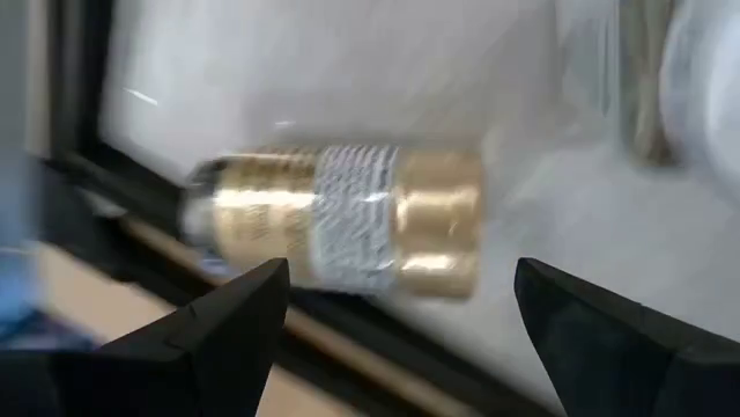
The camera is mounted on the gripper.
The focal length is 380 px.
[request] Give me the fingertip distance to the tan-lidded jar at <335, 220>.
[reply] Approximately 3.3 cm.
